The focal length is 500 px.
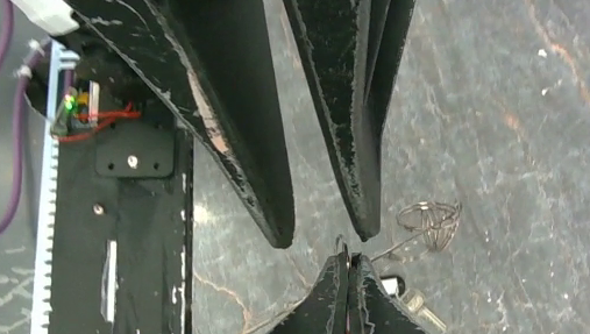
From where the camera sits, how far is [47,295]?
0.457 m

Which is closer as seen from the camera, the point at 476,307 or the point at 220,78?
the point at 220,78

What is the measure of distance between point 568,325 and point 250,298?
31.8 cm

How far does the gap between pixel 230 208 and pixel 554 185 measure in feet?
1.107

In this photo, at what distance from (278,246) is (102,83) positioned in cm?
33.3

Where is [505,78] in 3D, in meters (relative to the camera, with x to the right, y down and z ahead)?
(0.233, -0.098, 0.540)

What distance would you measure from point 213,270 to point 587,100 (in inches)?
17.43

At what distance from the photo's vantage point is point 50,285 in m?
0.459

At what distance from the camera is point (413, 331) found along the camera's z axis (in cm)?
8.5

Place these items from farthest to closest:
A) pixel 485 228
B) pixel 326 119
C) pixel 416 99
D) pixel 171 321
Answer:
pixel 416 99
pixel 485 228
pixel 171 321
pixel 326 119

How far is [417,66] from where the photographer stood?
0.538m

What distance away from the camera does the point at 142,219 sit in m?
0.479

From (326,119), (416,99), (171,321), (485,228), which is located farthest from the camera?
(416,99)

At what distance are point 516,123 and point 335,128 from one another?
0.470 m

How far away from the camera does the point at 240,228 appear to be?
1.582ft

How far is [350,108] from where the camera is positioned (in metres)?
0.113

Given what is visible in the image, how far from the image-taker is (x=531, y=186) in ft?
1.662

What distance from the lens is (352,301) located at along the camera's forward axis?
0.104 m

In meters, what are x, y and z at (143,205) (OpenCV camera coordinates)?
(-0.138, 0.036, 0.482)

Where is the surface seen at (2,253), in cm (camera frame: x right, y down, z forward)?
(-25.3, 7.7, 46.5)

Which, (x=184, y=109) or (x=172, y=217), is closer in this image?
(x=184, y=109)

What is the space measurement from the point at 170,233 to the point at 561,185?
0.402 meters

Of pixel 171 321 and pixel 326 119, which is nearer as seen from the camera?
pixel 326 119
